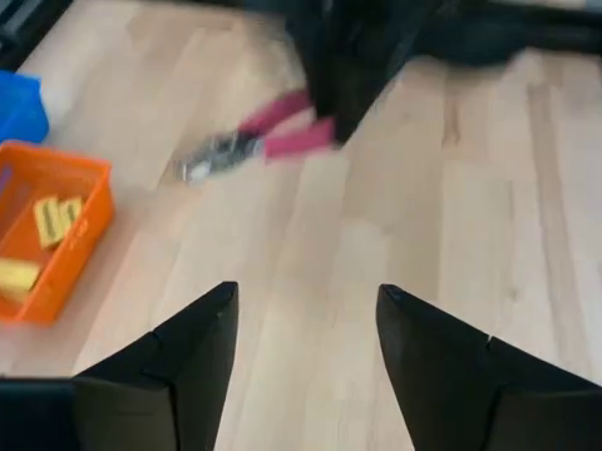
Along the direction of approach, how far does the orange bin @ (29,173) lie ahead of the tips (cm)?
29.3 centimeters.
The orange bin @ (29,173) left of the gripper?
Yes.
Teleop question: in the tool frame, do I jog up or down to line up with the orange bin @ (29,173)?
Down.
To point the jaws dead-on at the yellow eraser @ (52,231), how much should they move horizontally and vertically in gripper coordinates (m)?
0.214 meters left and 0.075 meters down.
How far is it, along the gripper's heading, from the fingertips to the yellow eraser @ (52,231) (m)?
0.258 meters.
